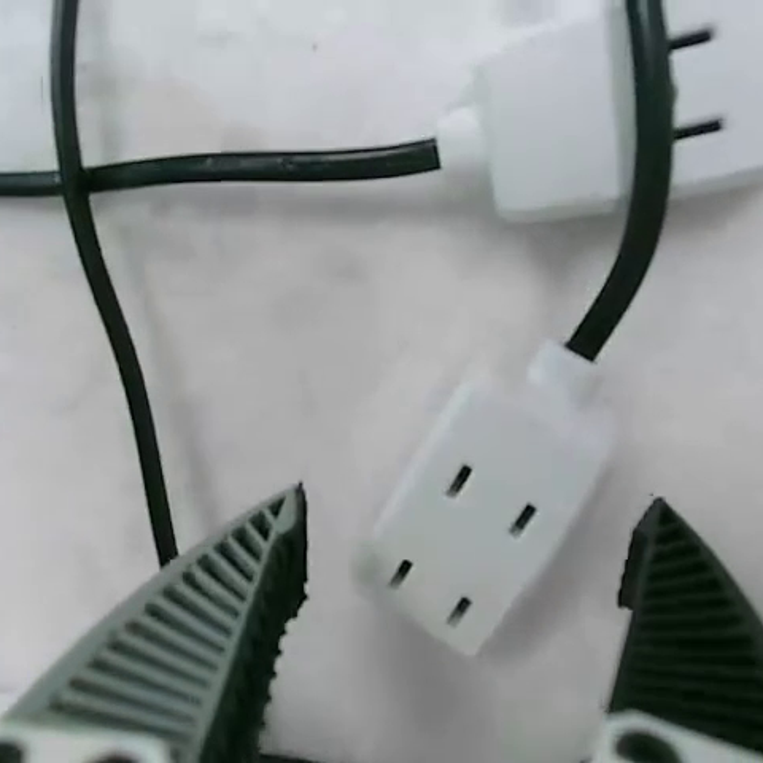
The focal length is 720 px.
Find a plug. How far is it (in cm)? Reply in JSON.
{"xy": [487, 501], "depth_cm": 13.0}
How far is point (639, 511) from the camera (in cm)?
13.1
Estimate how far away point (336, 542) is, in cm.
14.1
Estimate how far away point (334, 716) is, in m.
0.153
